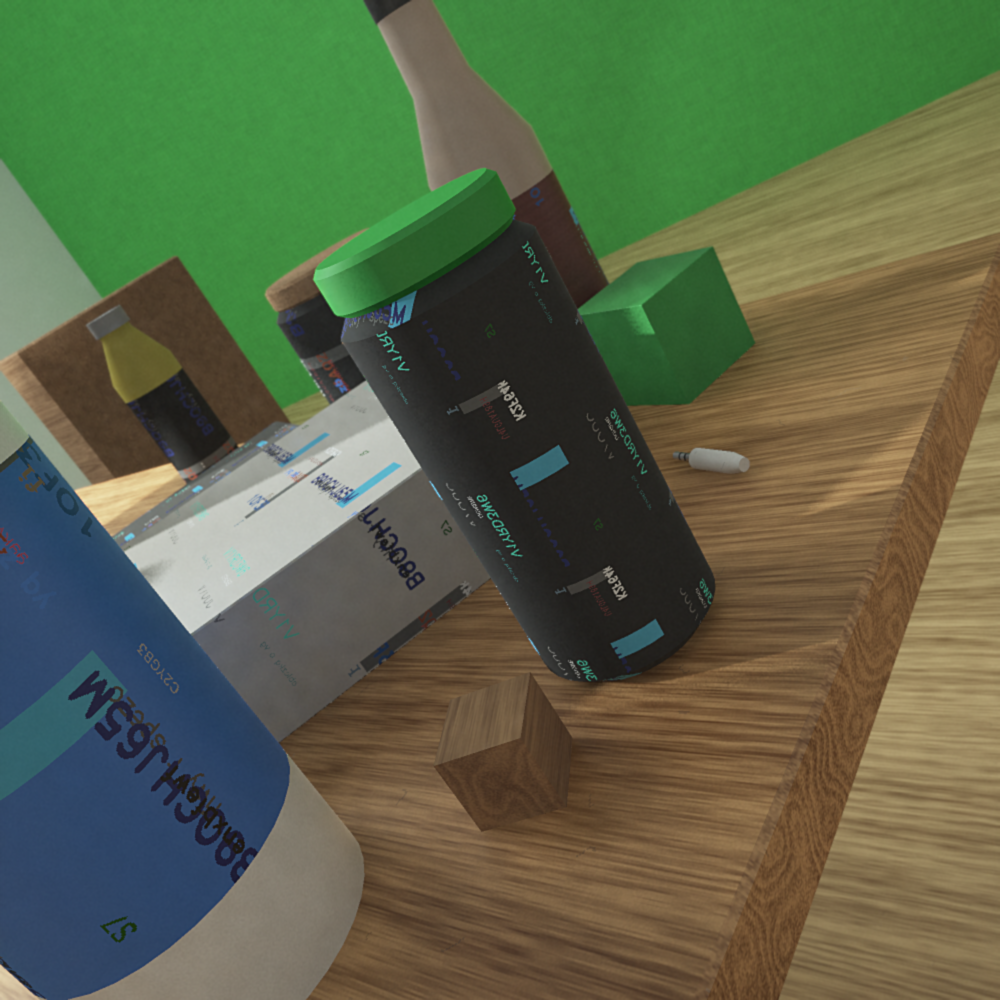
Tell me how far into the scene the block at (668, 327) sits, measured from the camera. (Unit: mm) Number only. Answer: 437
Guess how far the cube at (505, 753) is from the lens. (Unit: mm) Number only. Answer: 256
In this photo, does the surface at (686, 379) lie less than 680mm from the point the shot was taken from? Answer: yes
